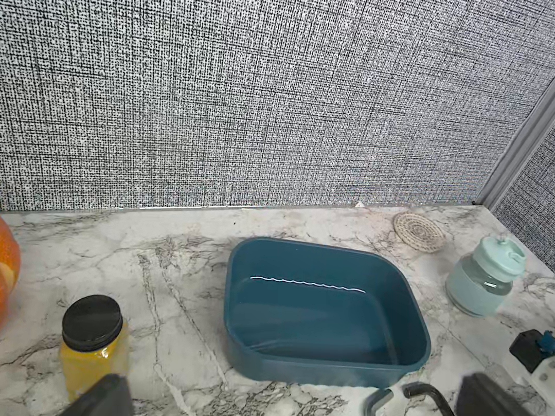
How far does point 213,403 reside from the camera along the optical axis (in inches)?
14.11

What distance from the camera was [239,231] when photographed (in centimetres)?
54.6

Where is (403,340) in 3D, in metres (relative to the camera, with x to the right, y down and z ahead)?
(0.162, 0.158, 0.445)

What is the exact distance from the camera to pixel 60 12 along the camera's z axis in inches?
15.45

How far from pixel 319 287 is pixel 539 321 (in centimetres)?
37.9

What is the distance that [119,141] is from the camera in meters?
0.50

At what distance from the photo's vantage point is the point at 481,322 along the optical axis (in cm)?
52.6

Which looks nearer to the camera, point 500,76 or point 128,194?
point 128,194

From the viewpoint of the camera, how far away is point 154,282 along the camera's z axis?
44.4 cm

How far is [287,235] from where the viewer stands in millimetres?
570

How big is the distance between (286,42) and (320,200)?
296 millimetres

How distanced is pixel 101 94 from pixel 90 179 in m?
0.12

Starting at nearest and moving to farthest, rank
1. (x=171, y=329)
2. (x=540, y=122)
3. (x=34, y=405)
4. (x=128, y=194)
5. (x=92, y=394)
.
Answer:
(x=92, y=394)
(x=34, y=405)
(x=171, y=329)
(x=128, y=194)
(x=540, y=122)

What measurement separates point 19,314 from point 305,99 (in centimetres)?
45.2

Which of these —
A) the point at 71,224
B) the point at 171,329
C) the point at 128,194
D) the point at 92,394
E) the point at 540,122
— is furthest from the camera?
the point at 540,122

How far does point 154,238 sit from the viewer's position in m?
0.49

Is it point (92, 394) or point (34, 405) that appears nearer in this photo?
point (92, 394)

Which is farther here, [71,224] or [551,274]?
[551,274]

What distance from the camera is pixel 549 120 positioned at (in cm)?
71.8

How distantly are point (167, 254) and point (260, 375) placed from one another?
0.649 feet

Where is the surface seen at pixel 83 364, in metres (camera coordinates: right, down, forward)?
(-0.155, 0.116, 0.285)

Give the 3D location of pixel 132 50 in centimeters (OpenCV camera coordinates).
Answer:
(-18.3, -18.9, 43.7)

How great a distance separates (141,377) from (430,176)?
2.146 feet
